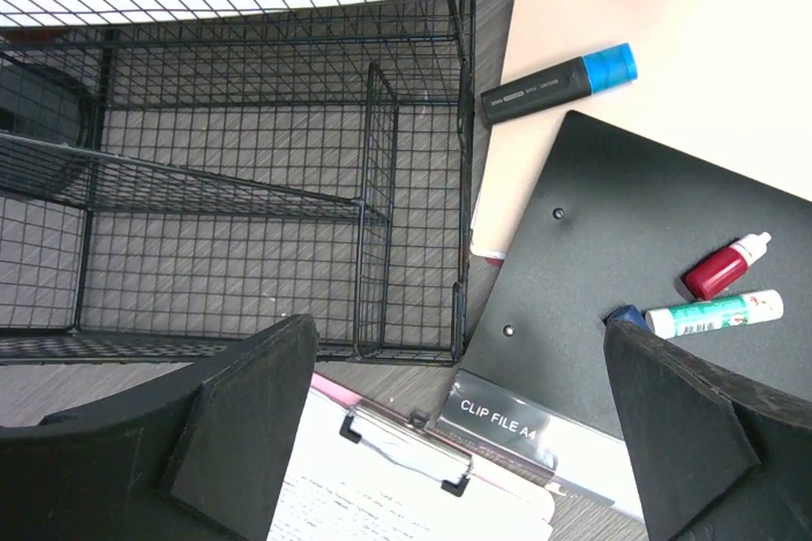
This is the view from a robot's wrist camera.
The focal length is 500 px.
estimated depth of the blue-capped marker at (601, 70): 33.4 cm
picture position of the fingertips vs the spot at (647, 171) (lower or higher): lower
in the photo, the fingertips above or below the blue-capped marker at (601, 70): below
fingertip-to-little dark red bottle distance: 23.9 cm
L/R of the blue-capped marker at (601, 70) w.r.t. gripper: right
